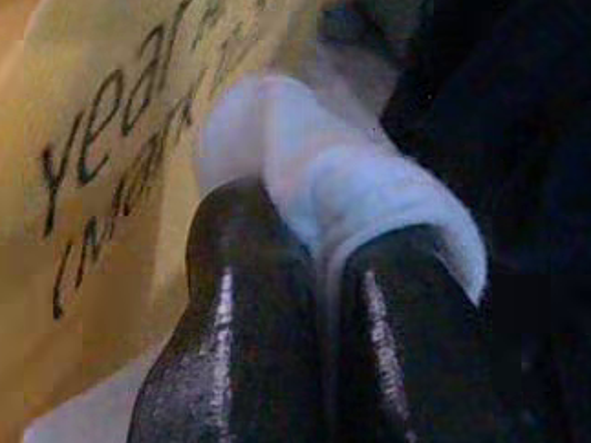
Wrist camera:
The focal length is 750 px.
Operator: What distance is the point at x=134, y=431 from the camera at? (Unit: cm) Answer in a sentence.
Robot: The estimated depth of the point at x=134, y=431 from the camera is 6.4cm.
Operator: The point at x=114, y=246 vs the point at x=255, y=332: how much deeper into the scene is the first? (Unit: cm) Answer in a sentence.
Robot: The depth of the point at x=114, y=246 minus the depth of the point at x=255, y=332 comes out to 6.8cm.
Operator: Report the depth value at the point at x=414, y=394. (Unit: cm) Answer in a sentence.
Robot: The point at x=414, y=394 sits 6.2cm from the camera.
